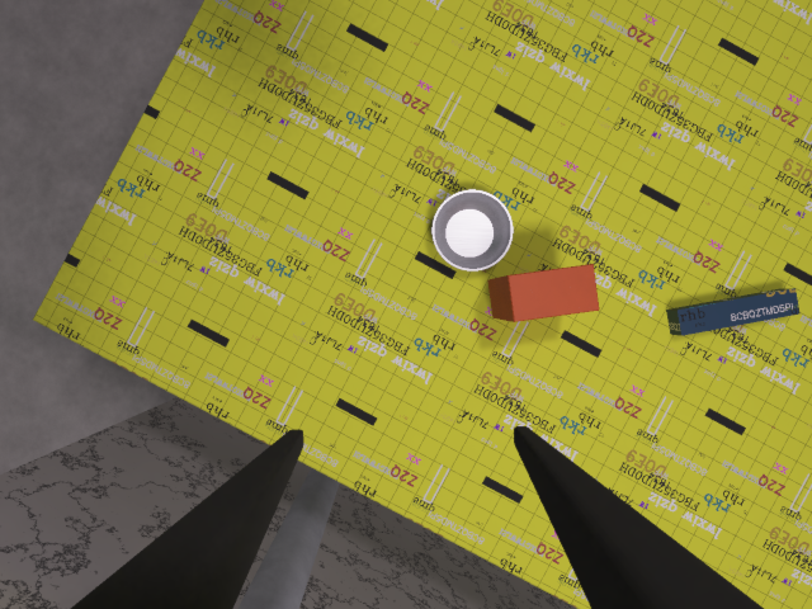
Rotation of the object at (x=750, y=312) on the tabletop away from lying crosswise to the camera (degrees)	10 degrees
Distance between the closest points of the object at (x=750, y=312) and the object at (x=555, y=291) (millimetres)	113 mm
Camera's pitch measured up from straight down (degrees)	1 degree
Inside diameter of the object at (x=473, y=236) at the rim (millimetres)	78 mm
